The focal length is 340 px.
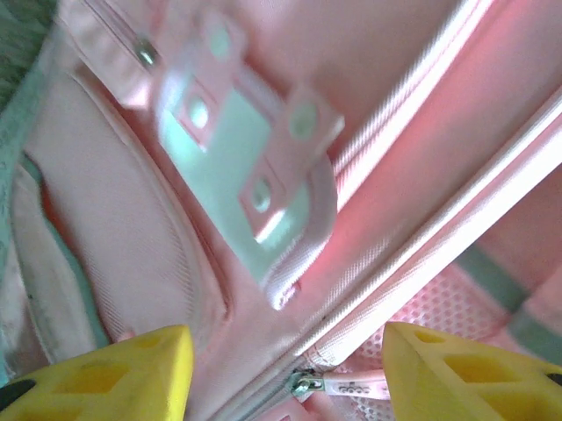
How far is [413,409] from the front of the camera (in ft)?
0.244

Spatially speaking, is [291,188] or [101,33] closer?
[291,188]

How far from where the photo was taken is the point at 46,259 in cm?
23.3

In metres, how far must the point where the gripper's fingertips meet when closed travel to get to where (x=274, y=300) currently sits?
0.039

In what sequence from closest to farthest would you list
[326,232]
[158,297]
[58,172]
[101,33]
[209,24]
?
[326,232] < [209,24] < [158,297] < [101,33] < [58,172]

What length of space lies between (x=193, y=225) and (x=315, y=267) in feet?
0.226

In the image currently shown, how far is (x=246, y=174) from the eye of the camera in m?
0.139

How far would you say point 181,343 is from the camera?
0.084 m

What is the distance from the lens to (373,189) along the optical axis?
0.113 m

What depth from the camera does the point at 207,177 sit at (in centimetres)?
15.4

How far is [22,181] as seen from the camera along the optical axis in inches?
10.18

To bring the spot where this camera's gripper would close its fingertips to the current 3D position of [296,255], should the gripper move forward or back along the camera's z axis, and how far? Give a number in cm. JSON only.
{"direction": "forward", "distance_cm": 3.1}

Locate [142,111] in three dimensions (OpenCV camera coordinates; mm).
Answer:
(-77, -54, 187)

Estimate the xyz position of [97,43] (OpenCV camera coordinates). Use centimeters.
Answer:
(-11.1, -9.9, 20.1)

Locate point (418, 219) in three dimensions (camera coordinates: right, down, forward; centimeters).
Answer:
(4.1, 0.3, 10.5)

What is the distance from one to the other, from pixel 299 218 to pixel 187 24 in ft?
0.369

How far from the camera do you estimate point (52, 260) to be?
228 mm

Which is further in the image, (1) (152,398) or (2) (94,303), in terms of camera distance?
(2) (94,303)

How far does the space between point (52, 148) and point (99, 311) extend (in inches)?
4.91

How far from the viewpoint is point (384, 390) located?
0.118 m

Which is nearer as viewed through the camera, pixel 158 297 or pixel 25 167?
pixel 158 297

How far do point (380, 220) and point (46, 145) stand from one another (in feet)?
0.828

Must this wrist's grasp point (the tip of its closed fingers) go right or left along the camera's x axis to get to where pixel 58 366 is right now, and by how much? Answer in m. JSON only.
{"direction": "left", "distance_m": 0.047}

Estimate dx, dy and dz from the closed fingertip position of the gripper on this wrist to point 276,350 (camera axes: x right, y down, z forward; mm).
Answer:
(-4, 19, 41)

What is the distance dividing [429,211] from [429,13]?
0.193 ft

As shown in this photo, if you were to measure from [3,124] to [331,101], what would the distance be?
2.109ft

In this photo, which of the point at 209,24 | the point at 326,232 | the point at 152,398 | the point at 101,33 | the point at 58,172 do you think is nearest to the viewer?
the point at 152,398
